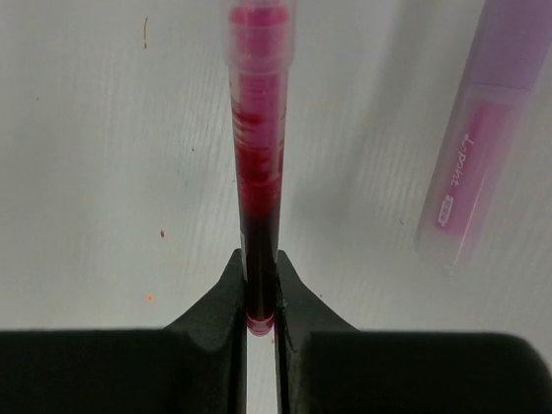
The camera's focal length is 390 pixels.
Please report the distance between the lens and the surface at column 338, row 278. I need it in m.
Approximately 0.193 m.
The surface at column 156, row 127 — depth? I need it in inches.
Maybe 7.3 in.
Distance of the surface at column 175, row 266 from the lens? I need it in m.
0.205 m, roughly.
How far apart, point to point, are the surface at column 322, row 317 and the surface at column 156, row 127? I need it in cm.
Close to 13.7 cm.
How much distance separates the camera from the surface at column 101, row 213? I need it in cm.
Close to 20.3 cm.
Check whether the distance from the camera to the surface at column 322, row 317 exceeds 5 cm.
Yes
